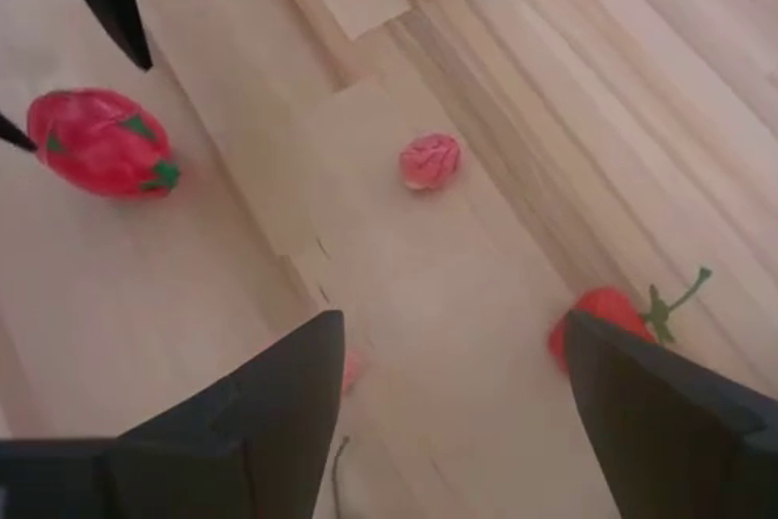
Question: Give me the width of the red toy fruit at (x=98, y=136), please.
Answer: 1.8 in

